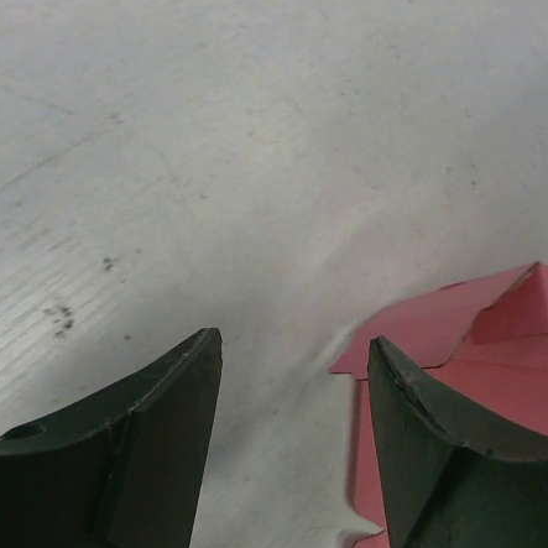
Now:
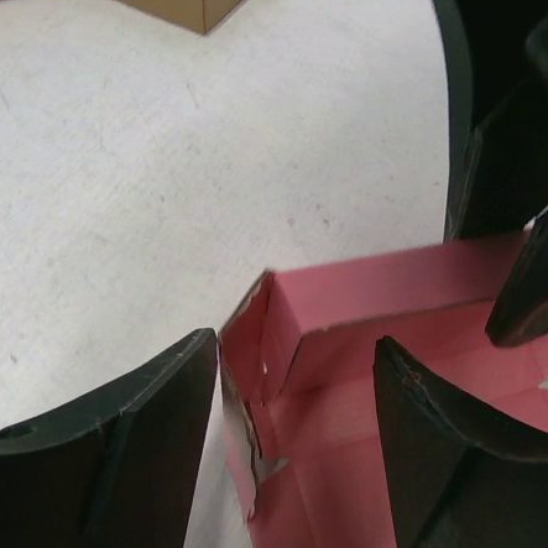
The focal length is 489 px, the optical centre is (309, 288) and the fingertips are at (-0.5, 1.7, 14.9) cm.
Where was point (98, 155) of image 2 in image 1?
[313, 9]
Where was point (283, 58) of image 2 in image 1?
out of view
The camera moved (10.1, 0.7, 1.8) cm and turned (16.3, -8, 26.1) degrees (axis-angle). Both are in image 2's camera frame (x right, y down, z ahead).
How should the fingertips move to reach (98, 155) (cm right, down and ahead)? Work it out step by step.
In image 1: (313, 9)
Lens distortion: small
Corrected for the turn = (313, 9) rotated by (-16.3, 8, -26.1) degrees = (295, 177)
Shift in x = 295 - 98 = 197 px
Pixels from centre = 295 - 309 = -14 px
Depth = (focal length * move right - pixels from centre * move ahead) / shift = (489 * 10.1 - (-14) * 1.8) / 197 = (4938.9 - (-25.2)) / 197 = 4964.1 / 197 = 25.2 cm
Right of the camera ~ -11.0 cm
Down from the camera ~ -7.0 cm
From the fingertips = (right, down, depth) - fingertips = (-11.0, -7.0, 25.2) - (-0.5, 1.7, 14.9) = (-10.5, -8.7, 10.3) cm
Is that point where the fingertips would close? no
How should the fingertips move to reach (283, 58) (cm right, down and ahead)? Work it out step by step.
In image 1: out of view, so can't triangulate
Depth by eye ~ 31.1 cm
Right of the camera ~ -1.6 cm
Down from the camera ~ -14.8 cm
From the fingertips = (right, down, depth) - fingertips = (-1.6, -14.8, 31.1) - (-0.5, 1.7, 14.9) = (-1.1, -16.5, 16.2) cm
Is that point where the fingertips would close? no
